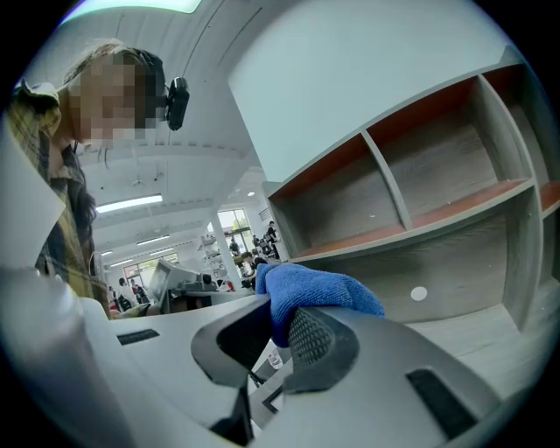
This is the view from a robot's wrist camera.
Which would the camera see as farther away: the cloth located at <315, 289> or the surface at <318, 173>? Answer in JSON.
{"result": "surface at <318, 173>"}
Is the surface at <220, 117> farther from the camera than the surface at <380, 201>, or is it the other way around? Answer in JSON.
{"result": "surface at <220, 117>"}
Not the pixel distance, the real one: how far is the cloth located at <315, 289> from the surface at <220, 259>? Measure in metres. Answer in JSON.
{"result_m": 4.05}
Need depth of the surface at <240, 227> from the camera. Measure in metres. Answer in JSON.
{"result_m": 3.81}
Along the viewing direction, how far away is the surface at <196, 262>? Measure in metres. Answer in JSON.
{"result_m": 3.64}
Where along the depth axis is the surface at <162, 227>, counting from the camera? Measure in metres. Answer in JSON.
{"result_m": 3.08}
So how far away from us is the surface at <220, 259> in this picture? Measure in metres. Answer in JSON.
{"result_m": 3.61}
